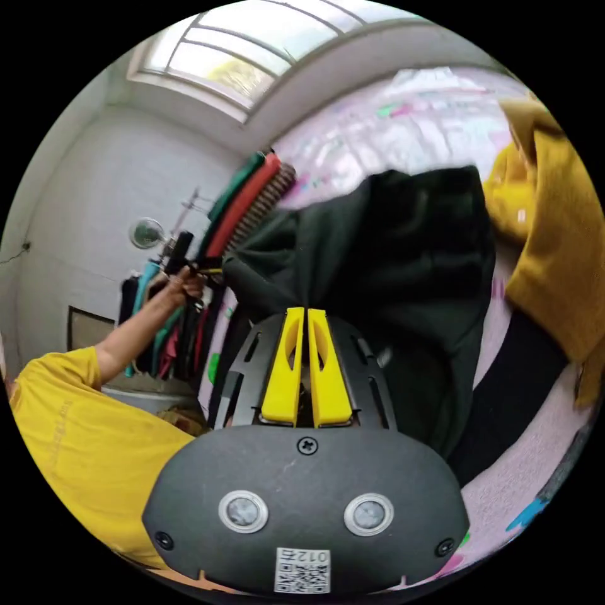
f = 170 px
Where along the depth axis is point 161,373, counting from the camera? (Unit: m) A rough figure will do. 0.64 m.
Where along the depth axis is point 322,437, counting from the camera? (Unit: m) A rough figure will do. 0.05 m.
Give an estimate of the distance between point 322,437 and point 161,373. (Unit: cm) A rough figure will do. 94 cm.
